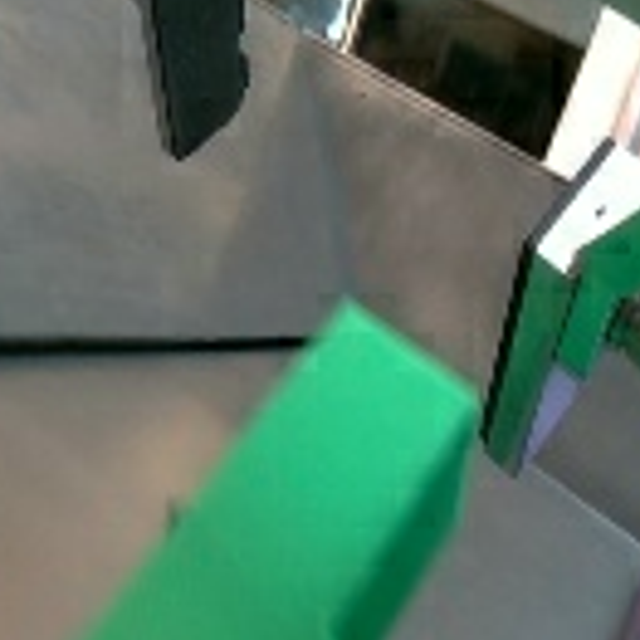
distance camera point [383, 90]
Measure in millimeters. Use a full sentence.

From the lens, point [383, 90] is about 609 mm away.

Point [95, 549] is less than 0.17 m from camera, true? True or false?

False.

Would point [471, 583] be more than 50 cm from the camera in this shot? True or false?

False.

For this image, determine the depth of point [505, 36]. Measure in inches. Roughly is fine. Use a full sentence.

Point [505, 36] has a depth from the camera of 101 in.

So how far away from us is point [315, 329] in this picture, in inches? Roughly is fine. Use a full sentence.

Point [315, 329] has a depth from the camera of 21 in.

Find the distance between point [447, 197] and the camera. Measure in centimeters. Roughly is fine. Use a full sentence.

Looking through the camera, point [447, 197] is about 58 cm away.

